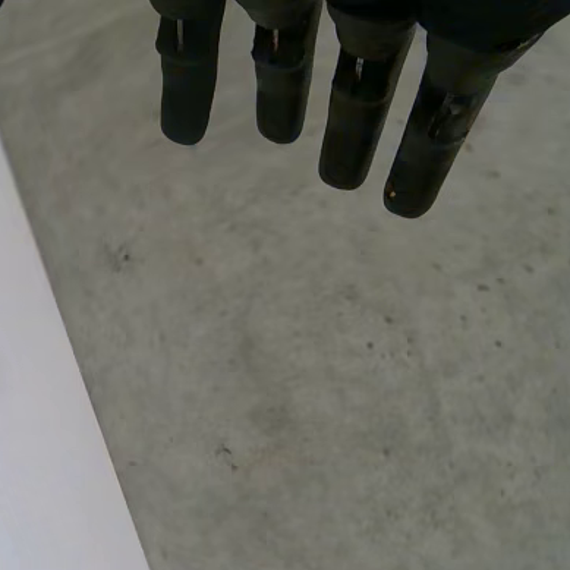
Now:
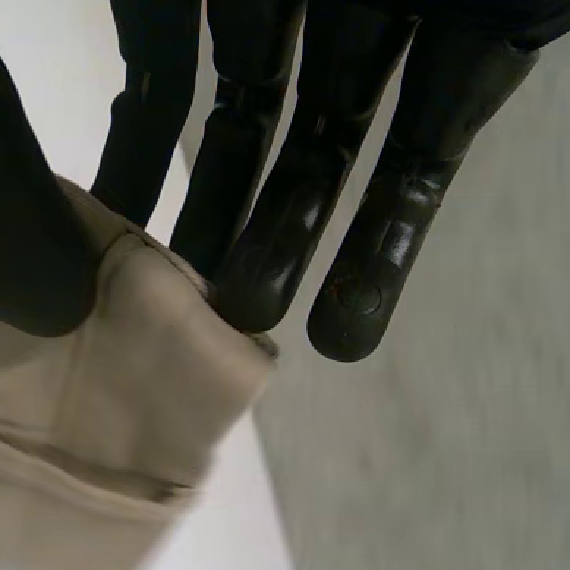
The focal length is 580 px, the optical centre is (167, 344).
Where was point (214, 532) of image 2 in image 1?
[62, 539]
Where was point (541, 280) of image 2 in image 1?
[386, 219]
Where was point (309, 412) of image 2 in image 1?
[157, 380]
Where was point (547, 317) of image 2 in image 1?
[393, 257]
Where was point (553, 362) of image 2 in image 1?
[401, 304]
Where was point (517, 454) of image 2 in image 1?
[373, 403]
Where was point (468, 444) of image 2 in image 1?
[325, 398]
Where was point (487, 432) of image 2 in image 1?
[343, 383]
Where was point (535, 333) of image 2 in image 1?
[383, 275]
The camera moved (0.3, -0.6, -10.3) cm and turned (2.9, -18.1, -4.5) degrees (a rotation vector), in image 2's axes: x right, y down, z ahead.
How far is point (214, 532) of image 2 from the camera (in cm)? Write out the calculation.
Same point in image 1: (62, 539)
Lens distortion: small
Without the rotation = (62, 539) rotated by (-2.9, 18.1, 4.5) degrees = (230, 568)
Parallax in y = 568 − 532 = 36 px
Pixels from centre = 568 − 344 = 224 px
Depth = (focal length × move down − pixels from centre × move ahead) / parallax = (580 × (-0.6) − 224 × (-10.3)) / 36 = (-348 − (-2307.2)) / 36 = 1959.2 / 36 = 54.4 cm
